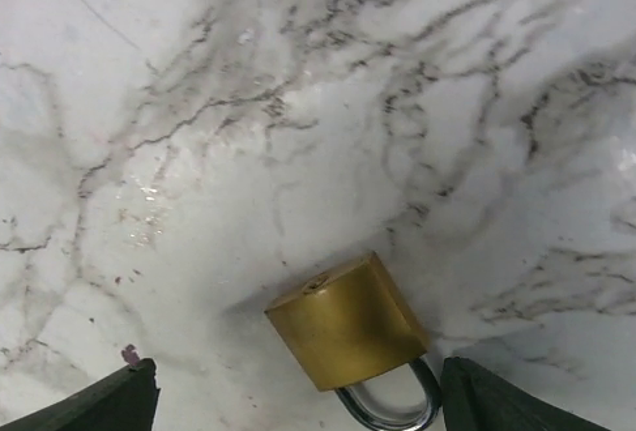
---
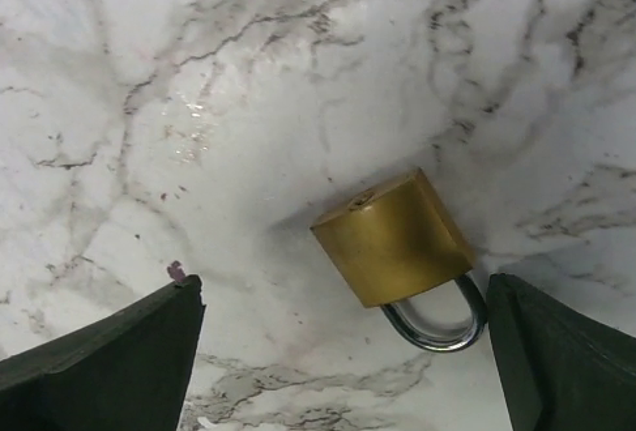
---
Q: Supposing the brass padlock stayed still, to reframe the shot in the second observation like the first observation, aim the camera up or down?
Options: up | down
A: up
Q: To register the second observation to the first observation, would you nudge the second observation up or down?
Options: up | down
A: down
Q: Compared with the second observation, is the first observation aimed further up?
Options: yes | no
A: yes
